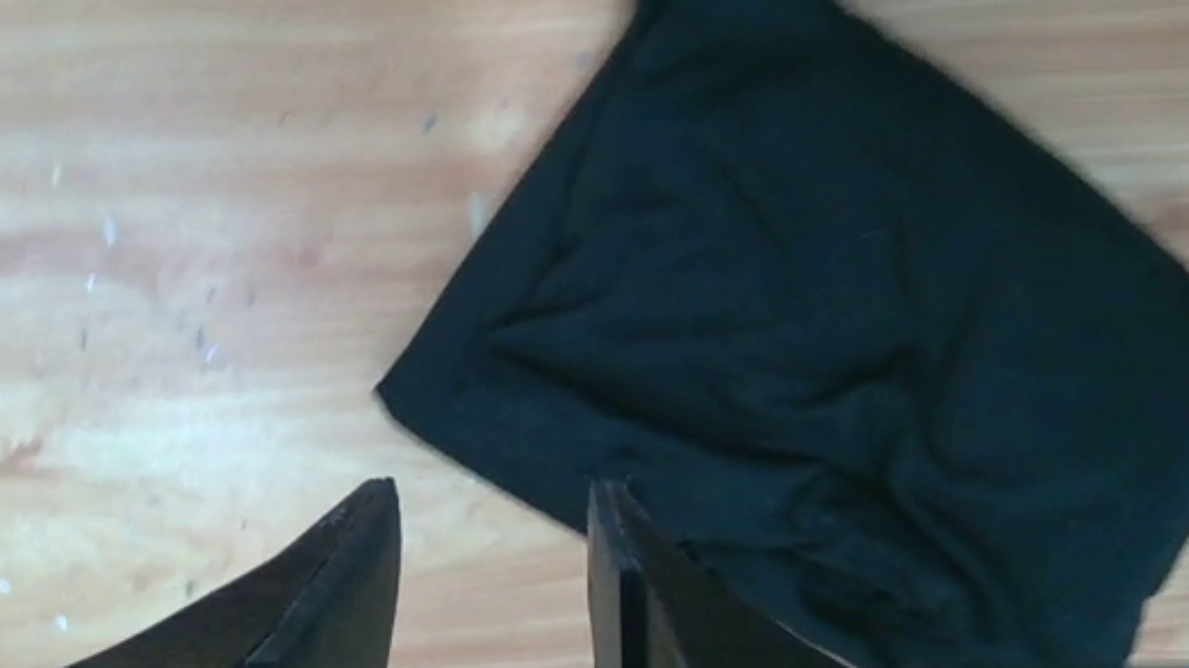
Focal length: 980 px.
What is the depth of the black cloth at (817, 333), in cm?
26.5
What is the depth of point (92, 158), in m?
0.275
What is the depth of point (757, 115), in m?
0.251
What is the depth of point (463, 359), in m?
0.277
